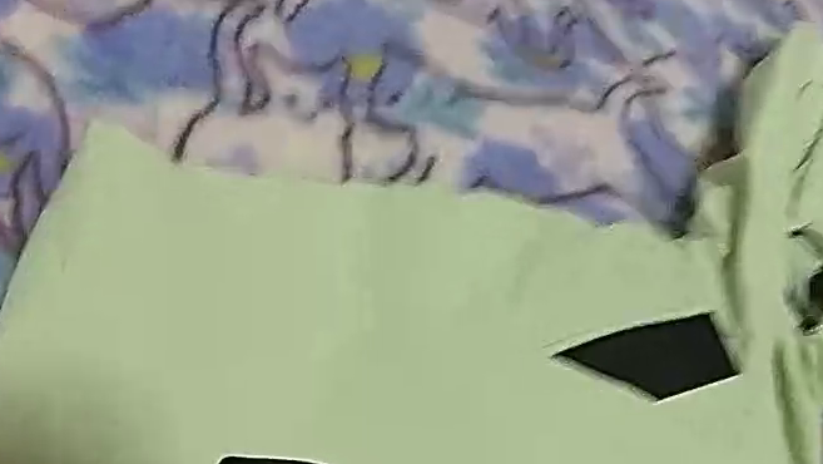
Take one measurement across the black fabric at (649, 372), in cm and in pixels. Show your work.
Physical span ≈ 2.5 cm
Edge pixels: (637, 326), (657, 399)
Apparent span = √((657 - 637)² + (399 - 326)²) = 76 px
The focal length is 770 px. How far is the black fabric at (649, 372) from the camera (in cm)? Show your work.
Distance = focal length × physical span / apparent span = 770 × 2.5 / 76 = 25.3 cm
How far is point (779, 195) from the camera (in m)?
0.285
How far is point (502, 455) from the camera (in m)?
0.199
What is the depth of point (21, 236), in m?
0.176
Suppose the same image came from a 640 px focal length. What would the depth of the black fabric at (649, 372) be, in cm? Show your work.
Distance = focal length × physical span / apparent span = 640 × 2.5 / 76 = 21.1 cm
